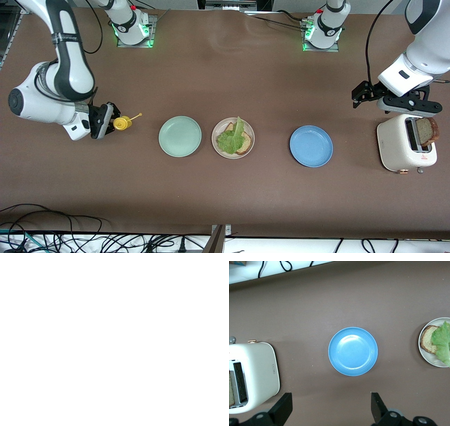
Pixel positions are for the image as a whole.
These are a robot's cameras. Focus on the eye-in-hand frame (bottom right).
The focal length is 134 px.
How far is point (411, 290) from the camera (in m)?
0.549
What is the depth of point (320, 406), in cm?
57.1
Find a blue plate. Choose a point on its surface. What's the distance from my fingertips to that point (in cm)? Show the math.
Where the fingertips would meet: pixel (332, 395), depth ≈ 16.4 cm
Blue plate: pixel (353, 351), depth ≈ 55.4 cm
Ahead = object depth - fingertip depth = 55.4 - 16.4 = 39.0 cm
Right of the fingertips ≈ 6.2 cm
Down from the fingertips ≈ -3.6 cm
Distance = √(ahead² + right² + down²) = √(39.0² + 6.2² + (-3.6)²) = 39.7 cm
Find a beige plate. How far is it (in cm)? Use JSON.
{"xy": [431, 362], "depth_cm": 53.5}
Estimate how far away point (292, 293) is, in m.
0.568
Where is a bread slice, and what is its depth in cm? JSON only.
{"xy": [427, 339], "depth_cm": 52.7}
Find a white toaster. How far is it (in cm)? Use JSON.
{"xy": [258, 374], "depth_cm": 43.8}
